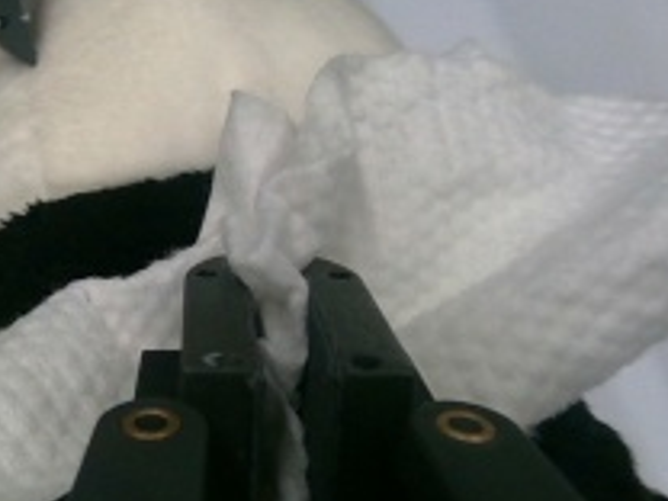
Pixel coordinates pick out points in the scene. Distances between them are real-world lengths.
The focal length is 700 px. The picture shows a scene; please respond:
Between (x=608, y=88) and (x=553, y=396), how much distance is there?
22.3 cm

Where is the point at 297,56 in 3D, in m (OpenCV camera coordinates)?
(-0.009, -0.043, 0.155)

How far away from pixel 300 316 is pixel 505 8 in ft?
0.84

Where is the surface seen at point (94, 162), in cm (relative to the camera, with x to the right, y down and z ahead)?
(-5.1, -1.9, 14.3)

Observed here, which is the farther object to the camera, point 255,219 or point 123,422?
point 255,219

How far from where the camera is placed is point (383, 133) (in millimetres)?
135

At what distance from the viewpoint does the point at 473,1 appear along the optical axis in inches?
12.43

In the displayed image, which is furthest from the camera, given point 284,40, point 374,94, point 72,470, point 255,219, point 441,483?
point 284,40

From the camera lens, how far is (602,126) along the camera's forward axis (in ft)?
0.44

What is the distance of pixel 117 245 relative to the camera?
0.442ft

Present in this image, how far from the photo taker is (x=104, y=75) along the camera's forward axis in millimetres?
153

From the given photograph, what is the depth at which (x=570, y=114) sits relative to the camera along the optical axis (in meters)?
0.14

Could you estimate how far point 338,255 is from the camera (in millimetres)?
126

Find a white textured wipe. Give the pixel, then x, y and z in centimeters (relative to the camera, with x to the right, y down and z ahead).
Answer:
[509, 219], at (2.9, -0.5, 12.8)

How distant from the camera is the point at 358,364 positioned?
0.08 m

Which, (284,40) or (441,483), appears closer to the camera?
(441,483)

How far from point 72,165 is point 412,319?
7.8 cm

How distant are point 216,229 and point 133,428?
0.06 metres
